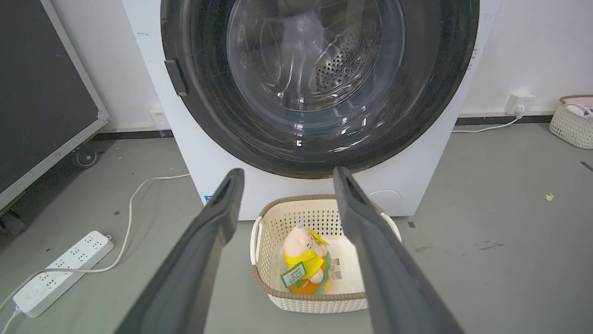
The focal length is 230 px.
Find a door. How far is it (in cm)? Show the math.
Position in the image: (435, 93)
Edges: (174, 89), (457, 89)
Size in the image = 457 - 174 = 283 px
True size ≈ 47.4 cm
Distance = focal length · true size / size in the image = 230 · 47.4 / 283 = 38.5 cm
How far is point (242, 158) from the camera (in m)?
0.483
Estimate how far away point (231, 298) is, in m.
0.539
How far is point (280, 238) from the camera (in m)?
0.606
